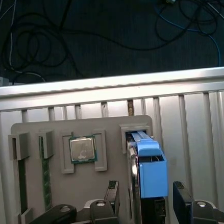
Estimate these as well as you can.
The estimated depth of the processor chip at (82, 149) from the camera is 11.5 in.
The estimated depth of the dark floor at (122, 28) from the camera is 44.6 in.
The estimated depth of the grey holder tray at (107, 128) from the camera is 11.9 in.
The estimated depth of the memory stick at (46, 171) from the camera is 11.5 in.
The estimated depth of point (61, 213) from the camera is 3.9 in.
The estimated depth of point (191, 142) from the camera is 12.0 in.
